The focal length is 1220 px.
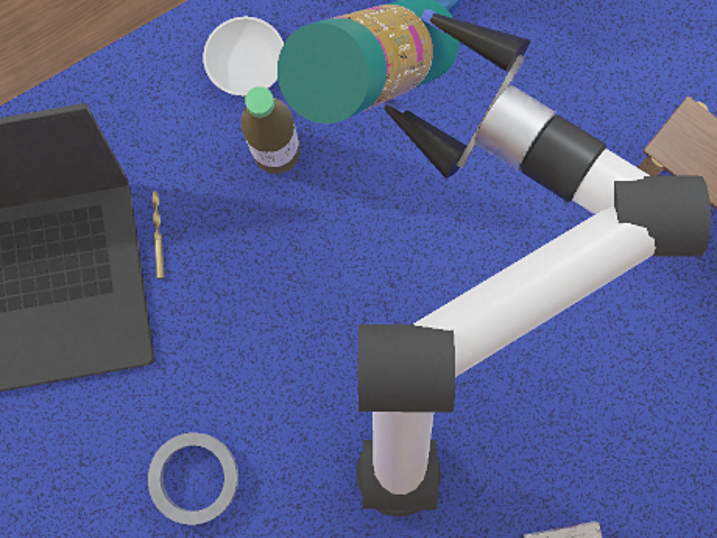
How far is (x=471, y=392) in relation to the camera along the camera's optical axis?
1.48 meters

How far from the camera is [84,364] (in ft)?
4.85

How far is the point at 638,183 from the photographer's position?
1.10m

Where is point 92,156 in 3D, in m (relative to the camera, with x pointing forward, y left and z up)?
(1.420, 0.312, 0.132)

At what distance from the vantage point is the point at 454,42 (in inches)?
47.91

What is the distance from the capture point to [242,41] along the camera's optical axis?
1.54m

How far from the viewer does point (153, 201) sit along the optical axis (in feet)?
4.96

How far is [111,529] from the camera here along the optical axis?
146.2 cm

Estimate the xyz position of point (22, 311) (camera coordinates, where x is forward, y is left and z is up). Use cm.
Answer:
(148.8, 41.1, -5.1)

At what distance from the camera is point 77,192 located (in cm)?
150.1

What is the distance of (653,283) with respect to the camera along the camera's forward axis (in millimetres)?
1493

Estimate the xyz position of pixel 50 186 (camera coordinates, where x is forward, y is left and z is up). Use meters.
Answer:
(1.472, 0.375, 0.100)
